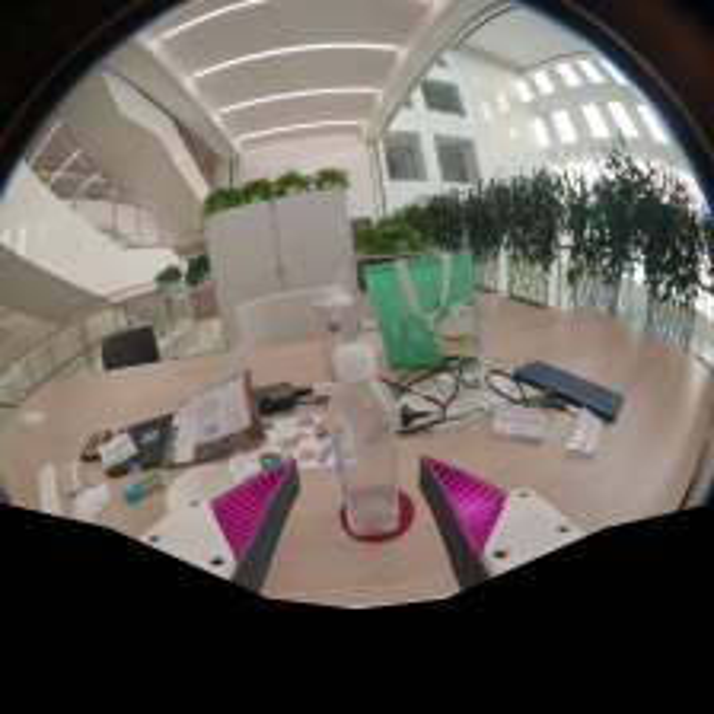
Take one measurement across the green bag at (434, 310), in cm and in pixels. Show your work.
Actual size: about 23.1 cm
Edges: (377, 318), (475, 305)
Size in pixels = sqrt((475 - 377)^2 + (318 - 305)^2) = 99 px
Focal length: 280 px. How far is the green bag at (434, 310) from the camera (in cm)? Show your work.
Distance from the camera = focal length * actual size / size in pixels = 280 * 23.1 / 99 = 65.3 cm
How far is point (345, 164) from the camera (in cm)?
522.1
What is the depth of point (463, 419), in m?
0.456
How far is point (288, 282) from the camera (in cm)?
277.5
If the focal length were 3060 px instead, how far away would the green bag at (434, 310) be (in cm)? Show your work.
Distance from the camera = focal length * actual size / size in pixels = 3060 * 23.1 / 99 = 714.0 cm
